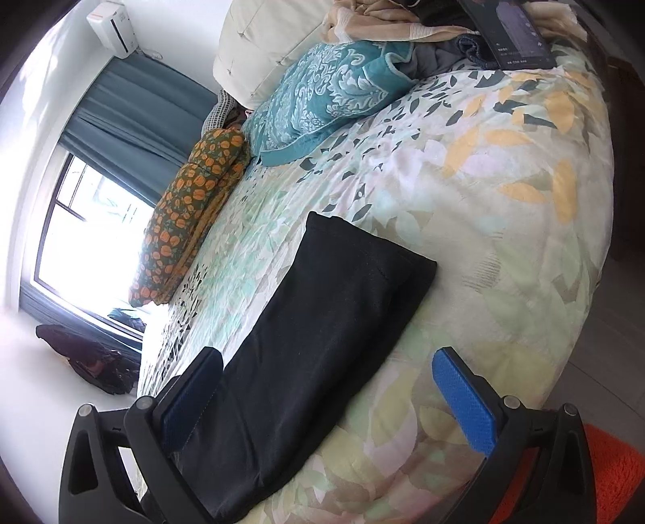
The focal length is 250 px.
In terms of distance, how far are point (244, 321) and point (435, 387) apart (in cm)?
27.7

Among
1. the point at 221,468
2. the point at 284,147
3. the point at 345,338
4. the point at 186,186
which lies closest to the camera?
the point at 345,338

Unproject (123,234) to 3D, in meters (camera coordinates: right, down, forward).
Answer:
(-2.328, -0.482, 2.115)

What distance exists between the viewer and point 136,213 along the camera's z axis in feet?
6.904

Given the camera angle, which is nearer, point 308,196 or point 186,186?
point 308,196

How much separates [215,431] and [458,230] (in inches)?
13.16

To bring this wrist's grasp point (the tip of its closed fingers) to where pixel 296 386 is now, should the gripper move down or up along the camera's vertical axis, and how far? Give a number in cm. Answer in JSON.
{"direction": "down", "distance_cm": 4.5}

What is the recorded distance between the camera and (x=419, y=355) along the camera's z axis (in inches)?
4.81

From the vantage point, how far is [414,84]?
26.6cm

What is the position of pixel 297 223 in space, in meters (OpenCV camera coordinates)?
(-0.040, -0.072, 0.333)

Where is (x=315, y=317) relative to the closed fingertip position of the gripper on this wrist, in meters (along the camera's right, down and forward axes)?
(-0.010, -0.005, 0.063)

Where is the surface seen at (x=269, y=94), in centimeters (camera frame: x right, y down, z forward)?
(-26.9, -86.6, 92.7)

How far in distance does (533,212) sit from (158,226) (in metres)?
1.205

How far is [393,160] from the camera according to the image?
220 mm

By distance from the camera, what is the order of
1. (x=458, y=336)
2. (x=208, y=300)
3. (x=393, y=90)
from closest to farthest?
(x=458, y=336) → (x=393, y=90) → (x=208, y=300)

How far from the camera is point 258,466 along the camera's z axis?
167mm

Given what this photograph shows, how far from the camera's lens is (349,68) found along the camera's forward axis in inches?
10.41

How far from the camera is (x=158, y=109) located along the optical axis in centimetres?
156.2

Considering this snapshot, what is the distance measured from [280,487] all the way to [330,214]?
0.279 metres

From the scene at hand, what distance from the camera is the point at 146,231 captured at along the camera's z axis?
0.927 metres

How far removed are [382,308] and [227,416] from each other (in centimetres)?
23.3

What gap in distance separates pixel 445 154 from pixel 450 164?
15mm

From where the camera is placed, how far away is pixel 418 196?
17.4 centimetres

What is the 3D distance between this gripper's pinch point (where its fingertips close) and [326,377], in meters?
0.025

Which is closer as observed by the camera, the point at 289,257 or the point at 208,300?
the point at 289,257

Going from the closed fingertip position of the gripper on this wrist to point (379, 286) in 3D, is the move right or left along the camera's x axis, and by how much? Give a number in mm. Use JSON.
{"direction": "right", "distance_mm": 27}

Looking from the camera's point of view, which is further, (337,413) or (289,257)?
(289,257)
